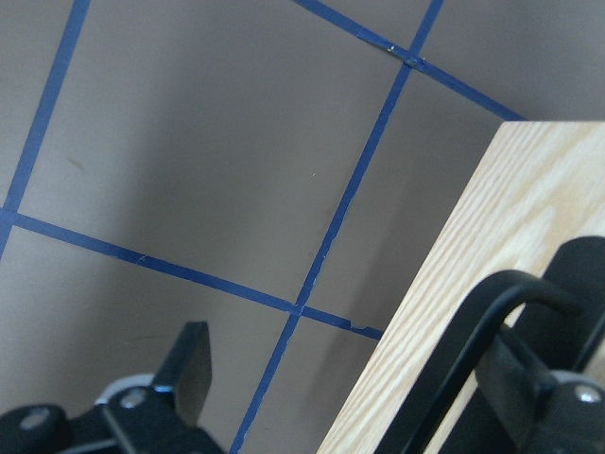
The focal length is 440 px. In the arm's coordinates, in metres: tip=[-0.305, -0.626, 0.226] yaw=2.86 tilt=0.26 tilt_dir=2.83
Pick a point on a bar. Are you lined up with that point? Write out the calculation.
Bar: at (483, 312)
Spot straight below the gripper: (262, 217)
Gap right in the picture ≈ 0.037 m
Gap up in the picture ≈ 0.016 m, after correcting for the viewing angle (in raw pixels, the point is below the landing spot)
Picture right, in the arm's axes = (cos(yaw), sin(yaw)) = (cos(2.86), sin(2.86)) = (-0.961, 0.278)
Picture up, in the arm's axes = (-sin(yaw), cos(yaw)) = (-0.278, -0.961)
Move = gap right × picture right + gap up × picture up = 0.037 × (-0.961, 0.278) + 0.016 × (-0.278, -0.961) = (-0.040, -0.005) m
Goal = tip + move = (-0.305, -0.626) + (-0.040, -0.005) = (-0.345, -0.631) m
Distance to move = √((-0.040)² + (-0.005)²) = 0.040 m
Lined up (within 0.02 m)? 0.040 ≥ 0.02, so no
